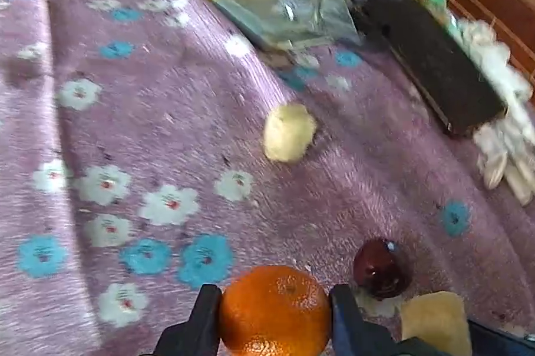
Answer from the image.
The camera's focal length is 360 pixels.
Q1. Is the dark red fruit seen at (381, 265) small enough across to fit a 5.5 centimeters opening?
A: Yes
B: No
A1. A

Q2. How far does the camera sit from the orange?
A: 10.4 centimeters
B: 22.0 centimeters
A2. A

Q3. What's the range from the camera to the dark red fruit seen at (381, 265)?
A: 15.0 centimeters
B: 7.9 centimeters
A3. A

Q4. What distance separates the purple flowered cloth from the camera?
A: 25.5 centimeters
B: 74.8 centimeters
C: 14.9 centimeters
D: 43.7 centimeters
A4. C

